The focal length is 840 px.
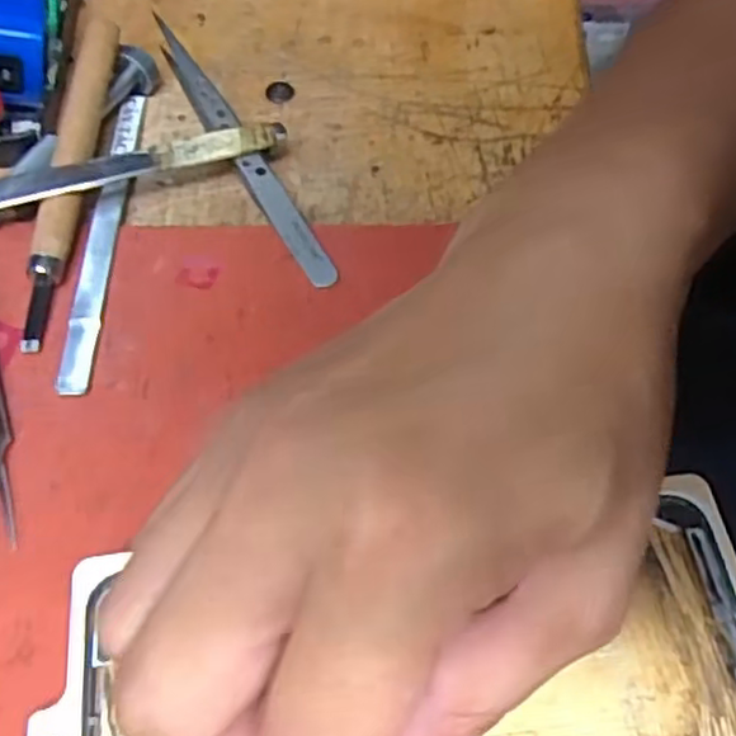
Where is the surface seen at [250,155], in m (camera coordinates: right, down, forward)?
(-0.040, -0.072, 0.282)

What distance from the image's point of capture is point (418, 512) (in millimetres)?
133

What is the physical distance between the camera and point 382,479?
0.448ft

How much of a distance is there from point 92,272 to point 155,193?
0.043 metres

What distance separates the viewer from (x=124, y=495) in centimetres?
22.6

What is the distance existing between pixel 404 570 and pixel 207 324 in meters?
0.144

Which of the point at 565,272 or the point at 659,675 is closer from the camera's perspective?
the point at 565,272

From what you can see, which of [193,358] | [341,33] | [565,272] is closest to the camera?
[565,272]

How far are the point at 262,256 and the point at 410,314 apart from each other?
0.337ft

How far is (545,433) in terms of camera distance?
149 mm

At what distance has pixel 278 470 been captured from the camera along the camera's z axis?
147 millimetres

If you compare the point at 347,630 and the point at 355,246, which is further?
the point at 355,246

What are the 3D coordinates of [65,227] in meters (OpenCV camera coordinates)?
(-0.095, -0.044, 0.264)

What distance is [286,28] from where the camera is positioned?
1.082ft

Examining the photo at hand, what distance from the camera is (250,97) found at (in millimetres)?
312

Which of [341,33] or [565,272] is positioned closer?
[565,272]

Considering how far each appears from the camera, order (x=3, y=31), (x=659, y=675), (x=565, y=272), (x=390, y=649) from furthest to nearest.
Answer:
1. (x=3, y=31)
2. (x=659, y=675)
3. (x=565, y=272)
4. (x=390, y=649)

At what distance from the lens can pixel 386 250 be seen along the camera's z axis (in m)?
0.271

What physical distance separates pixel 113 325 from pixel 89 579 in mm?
80

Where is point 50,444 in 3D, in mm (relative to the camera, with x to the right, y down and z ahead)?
(-89, 21, 235)

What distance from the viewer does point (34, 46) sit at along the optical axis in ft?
0.932

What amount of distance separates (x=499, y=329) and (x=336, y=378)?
1.31 inches
